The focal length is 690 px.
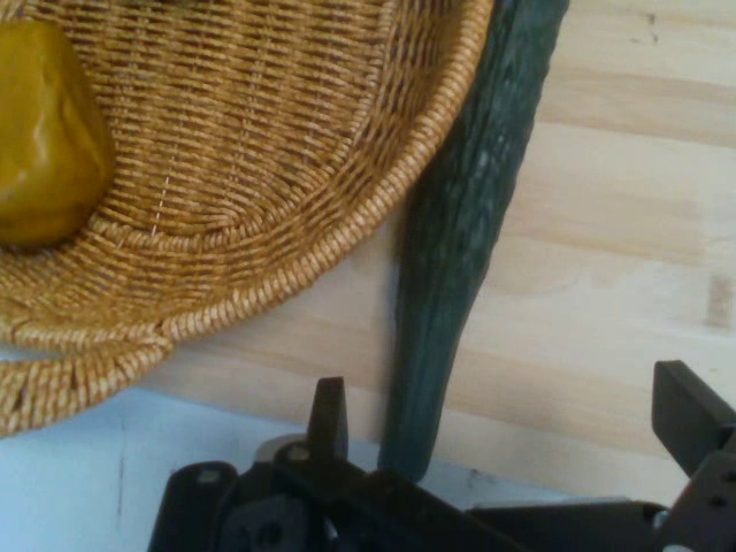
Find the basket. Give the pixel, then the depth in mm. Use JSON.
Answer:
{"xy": [380, 196], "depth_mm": 213}

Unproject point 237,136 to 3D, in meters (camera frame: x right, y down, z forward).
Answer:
(-0.056, -0.059, 0.297)

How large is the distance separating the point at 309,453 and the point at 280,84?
20.5cm

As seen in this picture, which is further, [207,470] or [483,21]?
[483,21]

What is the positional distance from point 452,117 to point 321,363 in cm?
11.6

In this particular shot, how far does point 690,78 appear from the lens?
0.273m

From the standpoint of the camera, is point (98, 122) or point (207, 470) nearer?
point (207, 470)

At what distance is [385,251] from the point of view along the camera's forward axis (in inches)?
11.12

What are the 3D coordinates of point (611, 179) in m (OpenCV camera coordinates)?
(0.095, -0.037, 0.273)

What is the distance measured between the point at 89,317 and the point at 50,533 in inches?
4.42

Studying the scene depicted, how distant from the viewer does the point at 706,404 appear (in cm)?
14.5

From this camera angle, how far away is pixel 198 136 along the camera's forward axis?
29.9cm

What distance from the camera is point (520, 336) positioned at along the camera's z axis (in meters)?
0.271

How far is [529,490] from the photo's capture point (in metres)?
0.265

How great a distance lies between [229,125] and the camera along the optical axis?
0.298 meters

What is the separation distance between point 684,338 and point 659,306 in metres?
0.015

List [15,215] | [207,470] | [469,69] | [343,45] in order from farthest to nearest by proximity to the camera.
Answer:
[343,45], [15,215], [469,69], [207,470]

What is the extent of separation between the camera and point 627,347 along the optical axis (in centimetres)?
26.5
